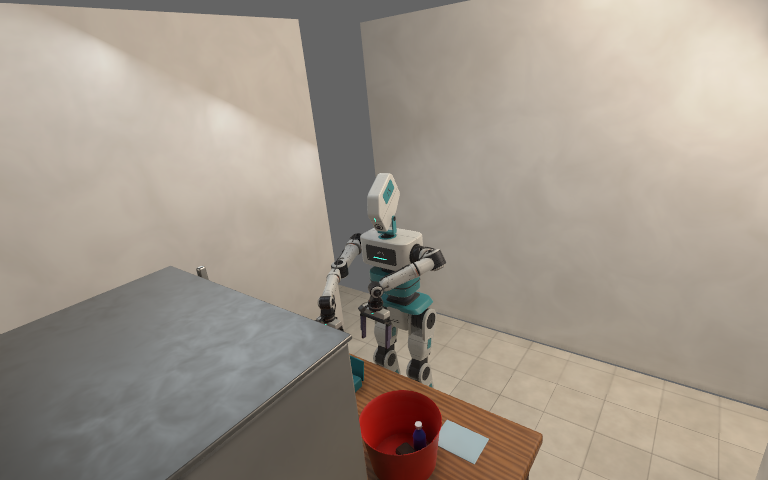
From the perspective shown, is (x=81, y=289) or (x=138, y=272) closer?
(x=81, y=289)

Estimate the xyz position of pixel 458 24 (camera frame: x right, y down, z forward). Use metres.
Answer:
(0.519, -1.501, 2.865)

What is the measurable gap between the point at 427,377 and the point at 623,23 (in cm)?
233.7

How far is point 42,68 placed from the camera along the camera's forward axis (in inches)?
71.07

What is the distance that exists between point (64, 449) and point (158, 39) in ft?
7.156

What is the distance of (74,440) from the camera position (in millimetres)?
625

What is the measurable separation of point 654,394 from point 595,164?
62.34 inches

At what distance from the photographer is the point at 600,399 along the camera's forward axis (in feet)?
9.016

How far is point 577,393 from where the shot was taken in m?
2.816

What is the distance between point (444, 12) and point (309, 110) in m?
1.179

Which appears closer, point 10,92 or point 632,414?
point 10,92

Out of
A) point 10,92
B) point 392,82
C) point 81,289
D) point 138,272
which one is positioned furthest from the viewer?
point 392,82

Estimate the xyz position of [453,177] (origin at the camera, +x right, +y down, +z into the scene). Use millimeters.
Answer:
(559, -503, 3310)

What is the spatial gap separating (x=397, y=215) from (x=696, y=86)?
2.302m

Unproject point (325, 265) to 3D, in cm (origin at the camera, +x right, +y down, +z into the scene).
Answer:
(-48.9, 21.3, 344.0)

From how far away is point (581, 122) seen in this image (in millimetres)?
2619

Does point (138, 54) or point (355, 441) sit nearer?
point (355, 441)

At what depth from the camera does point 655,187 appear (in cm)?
250.1

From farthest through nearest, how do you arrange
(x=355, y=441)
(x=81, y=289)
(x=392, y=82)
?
(x=392, y=82) > (x=81, y=289) > (x=355, y=441)

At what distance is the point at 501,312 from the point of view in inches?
137.30

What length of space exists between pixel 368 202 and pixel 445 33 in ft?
5.315

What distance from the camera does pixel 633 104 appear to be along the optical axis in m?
2.421

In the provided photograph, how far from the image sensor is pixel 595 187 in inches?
106.43
